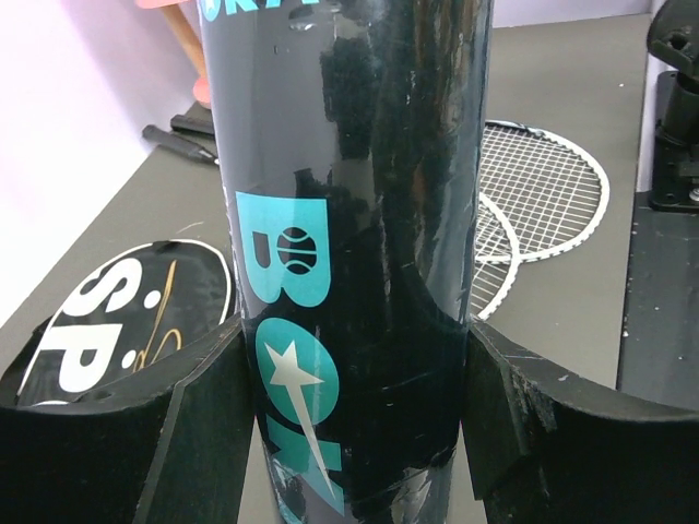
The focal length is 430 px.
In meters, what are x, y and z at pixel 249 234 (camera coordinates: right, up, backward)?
(-0.022, 0.006, -0.088)

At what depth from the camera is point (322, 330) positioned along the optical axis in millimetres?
89

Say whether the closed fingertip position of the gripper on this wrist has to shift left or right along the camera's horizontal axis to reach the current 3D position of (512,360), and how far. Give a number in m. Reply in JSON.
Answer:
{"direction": "right", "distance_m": 0.034}

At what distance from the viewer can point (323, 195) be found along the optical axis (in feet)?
0.254

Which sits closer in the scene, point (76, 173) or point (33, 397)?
point (33, 397)

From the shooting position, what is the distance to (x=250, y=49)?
2.82 inches

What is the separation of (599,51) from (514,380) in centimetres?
59.9

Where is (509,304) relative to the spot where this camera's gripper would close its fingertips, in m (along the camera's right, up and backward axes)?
(0.133, -0.017, -0.221)

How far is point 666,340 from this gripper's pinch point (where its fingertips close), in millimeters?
287

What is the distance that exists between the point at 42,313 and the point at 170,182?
0.810 feet

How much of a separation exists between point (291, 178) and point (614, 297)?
35.2 cm

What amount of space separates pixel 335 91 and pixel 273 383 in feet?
0.221

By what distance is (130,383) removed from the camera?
83 mm

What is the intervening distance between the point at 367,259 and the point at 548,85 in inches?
21.47

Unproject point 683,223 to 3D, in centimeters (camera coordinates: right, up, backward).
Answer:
(28.4, 3.4, -36.5)

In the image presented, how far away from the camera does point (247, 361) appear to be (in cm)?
11.9

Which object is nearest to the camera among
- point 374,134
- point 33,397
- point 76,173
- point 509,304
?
point 374,134

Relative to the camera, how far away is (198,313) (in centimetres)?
44.8

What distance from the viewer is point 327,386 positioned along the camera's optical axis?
3.70 inches

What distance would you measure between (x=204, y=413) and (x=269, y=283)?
3.1 centimetres

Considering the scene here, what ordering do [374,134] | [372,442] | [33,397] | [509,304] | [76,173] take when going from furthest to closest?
[76,173], [33,397], [509,304], [372,442], [374,134]

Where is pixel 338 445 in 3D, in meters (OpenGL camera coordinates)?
(-0.004, -0.044, -0.101)

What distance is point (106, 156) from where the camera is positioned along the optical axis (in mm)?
684

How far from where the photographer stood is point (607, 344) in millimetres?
327

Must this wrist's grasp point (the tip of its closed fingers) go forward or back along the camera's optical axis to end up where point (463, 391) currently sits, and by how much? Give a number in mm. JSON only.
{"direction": "back", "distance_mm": 30}

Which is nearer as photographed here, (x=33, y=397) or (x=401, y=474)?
(x=401, y=474)

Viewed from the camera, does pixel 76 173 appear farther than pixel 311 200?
Yes
